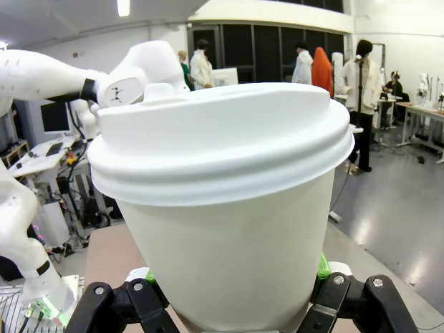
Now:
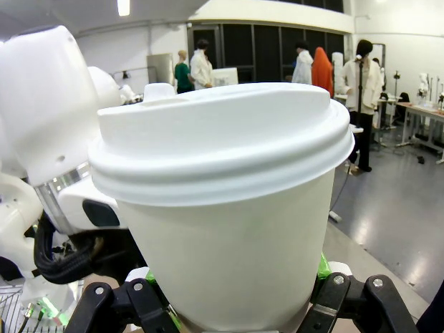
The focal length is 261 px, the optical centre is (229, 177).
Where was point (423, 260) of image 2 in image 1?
[424, 260]
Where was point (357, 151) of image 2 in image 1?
[357, 151]
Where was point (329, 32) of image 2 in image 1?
[329, 32]
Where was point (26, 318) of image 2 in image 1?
[26, 318]
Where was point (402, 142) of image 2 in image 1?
[402, 142]
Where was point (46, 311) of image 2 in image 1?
[46, 311]
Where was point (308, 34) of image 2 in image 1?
[308, 34]
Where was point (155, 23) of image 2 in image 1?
[155, 23]
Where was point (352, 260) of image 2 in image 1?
[352, 260]
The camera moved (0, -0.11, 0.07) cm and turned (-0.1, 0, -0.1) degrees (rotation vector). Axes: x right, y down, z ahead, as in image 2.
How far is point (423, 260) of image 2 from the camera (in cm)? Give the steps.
Same point in image 1: (424, 260)
Lens distortion: too large to triangulate
Estimated depth ≈ 155.6 cm
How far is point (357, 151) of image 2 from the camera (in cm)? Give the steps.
Same point in image 1: (357, 151)
Lens distortion: too large to triangulate
Estimated depth ≈ 301.8 cm
